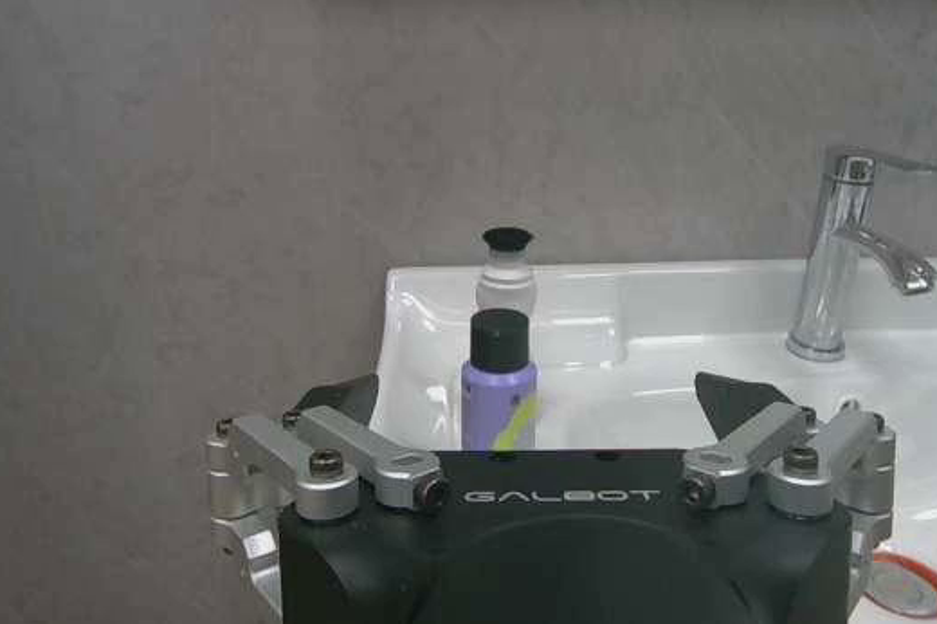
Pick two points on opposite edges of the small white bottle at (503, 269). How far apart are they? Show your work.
Physical size ~ 3.4 cm
Edges: (484, 267), (533, 273)
Size in pixels = sqrt((533 - 484)**2 + (273 - 267)**2) = 49 px
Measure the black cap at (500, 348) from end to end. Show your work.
Physical size ~ 3.7 cm
Edges: (500, 309), (500, 372)
Size in pixels = 372 - 309 = 63 px
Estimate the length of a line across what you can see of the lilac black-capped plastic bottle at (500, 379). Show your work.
Physical size ~ 4.3 cm
Edges: (462, 379), (536, 379)
Size in pixels = 536 - 462 = 74 px
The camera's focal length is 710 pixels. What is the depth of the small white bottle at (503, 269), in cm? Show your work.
Depth = focal length * physical size / size in pixels = 710 * 3.4 / 49 = 49.3 cm
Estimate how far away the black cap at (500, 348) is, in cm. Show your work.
Depth = focal length * physical size / size in pixels = 710 * 3.7 / 63 = 41.7 cm
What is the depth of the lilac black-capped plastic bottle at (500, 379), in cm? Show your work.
Depth = focal length * physical size / size in pixels = 710 * 4.3 / 74 = 41.3 cm
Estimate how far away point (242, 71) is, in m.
0.61
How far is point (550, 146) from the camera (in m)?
0.65
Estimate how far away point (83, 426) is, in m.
0.69
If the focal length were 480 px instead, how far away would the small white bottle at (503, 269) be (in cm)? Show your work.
Depth = focal length * physical size / size in pixels = 480 * 3.4 / 49 = 33.3 cm
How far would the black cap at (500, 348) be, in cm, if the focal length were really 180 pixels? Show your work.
Depth = focal length * physical size / size in pixels = 180 * 3.7 / 63 = 10.6 cm
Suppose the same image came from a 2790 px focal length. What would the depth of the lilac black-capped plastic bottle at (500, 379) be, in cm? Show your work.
Depth = focal length * physical size / size in pixels = 2790 * 4.3 / 74 = 162.1 cm
